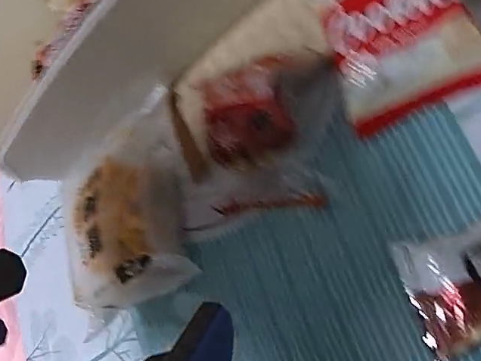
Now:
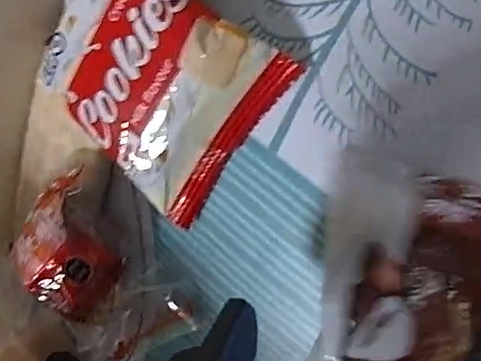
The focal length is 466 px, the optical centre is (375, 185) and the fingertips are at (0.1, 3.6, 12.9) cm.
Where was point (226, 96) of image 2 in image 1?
[451, 69]
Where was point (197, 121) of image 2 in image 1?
[424, 73]
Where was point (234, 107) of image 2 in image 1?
[450, 79]
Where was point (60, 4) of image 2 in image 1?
out of view
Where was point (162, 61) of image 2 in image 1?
[425, 24]
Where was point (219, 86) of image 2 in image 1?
[453, 61]
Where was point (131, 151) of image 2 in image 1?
[365, 66]
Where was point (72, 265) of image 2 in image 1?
[260, 114]
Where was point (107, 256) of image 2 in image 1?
[286, 126]
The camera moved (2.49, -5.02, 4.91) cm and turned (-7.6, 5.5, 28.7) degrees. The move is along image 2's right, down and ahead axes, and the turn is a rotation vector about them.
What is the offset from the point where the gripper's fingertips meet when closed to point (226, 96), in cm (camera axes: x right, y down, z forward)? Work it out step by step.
In image 1: (451, 69)
Lens distortion: small
With the camera's turn undone = (451, 69) rotated by (7.6, -5.5, -28.7) degrees = (327, -9)
Parallax in y = -9 - 96 = -105 px
Pixels from centre = -9 - 185 = -194 px
Depth = (focal length * move down - pixels from centre * move ahead) / parallax = (466 * (-5.02) - (-194) * 4.91) / (-105) = (-2339.32 - (-952.54)) / (-105) = -1386.78 / (-105) = 13.2 cm
Right of the camera ≈ -4.4 cm
Down from the camera ≈ -2.7 cm
From the fingertips = (right, down, depth) - fingertips = (-4.4, -2.7, 13.2) - (0.1, 3.6, 12.9) = (-4.5, -6.3, 0.3) cm
Is that point where the fingertips would close? no
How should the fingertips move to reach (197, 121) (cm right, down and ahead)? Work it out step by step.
In image 1: (424, 73)
Lens distortion: large, but it mostly cancels out here
With the camera's turn undone = (424, 73) rotated by (7.6, -5.5, -28.7) degrees = (304, 8)
Parallax in y = 8 - 121 = -113 px
Pixels from centre = 8 - 185 = -177 px
Depth = (focal length * move down - pixels from centre * move ahead) / parallax = (466 * (-5.02) - (-177) * 4.91) / (-113) = (-2339.32 - (-869.07)) / (-113) = -1470.25 / (-113) = 13.0 cm
Right of the camera ≈ -5.3 cm
Down from the camera ≈ -1.9 cm
From the fingertips = (right, down, depth) - fingertips = (-5.3, -1.9, 13.0) - (0.1, 3.6, 12.9) = (-5.4, -5.5, 0.1) cm
Is that point where the fingertips would close? no
